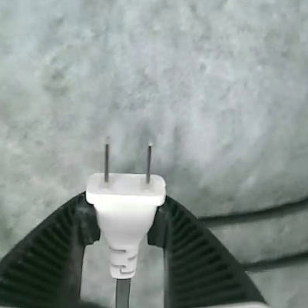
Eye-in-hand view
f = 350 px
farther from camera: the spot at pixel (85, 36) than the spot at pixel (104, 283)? no
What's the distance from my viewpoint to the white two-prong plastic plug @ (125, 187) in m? 0.117 m
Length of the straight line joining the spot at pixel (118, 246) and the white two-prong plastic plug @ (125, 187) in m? 0.024 m
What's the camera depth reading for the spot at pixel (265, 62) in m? 0.126 m
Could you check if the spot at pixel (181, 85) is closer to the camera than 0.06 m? no
